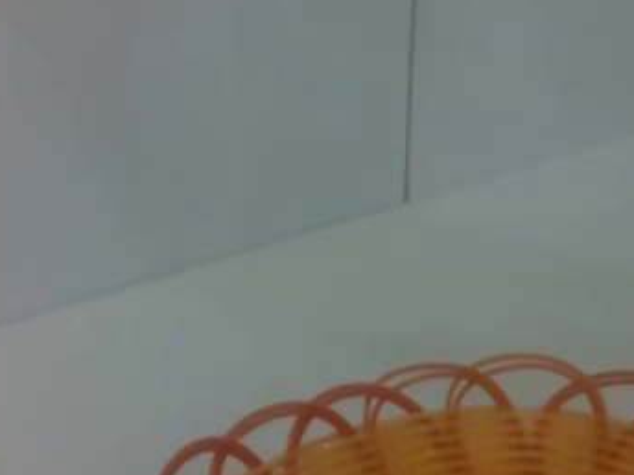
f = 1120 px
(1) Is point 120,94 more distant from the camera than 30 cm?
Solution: Yes
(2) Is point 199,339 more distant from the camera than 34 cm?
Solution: Yes
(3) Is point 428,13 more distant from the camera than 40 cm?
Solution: Yes
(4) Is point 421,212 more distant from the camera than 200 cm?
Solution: No
